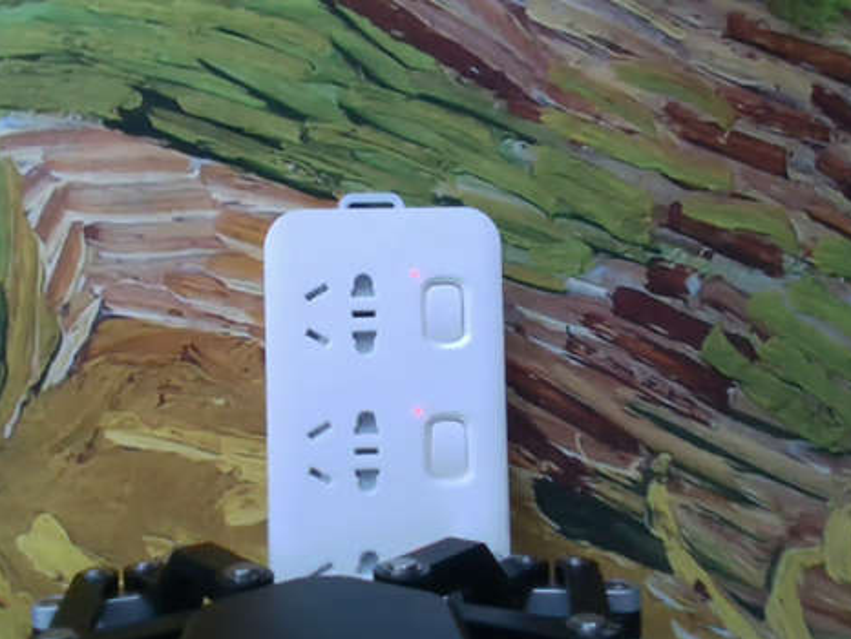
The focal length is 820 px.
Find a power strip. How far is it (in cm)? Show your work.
Pixel: (382, 271)
Edges: (268, 388), (503, 383)
Apparent span = sqrt((503 - 268)**2 + (388 - 383)**2) = 235 px
Physical span ~ 7.2 cm
Distance = focal length * physical span / apparent span = 820 * 7.2 / 235 = 25.1 cm
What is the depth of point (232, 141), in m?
0.276
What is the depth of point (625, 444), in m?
0.283
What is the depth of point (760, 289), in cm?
28.7
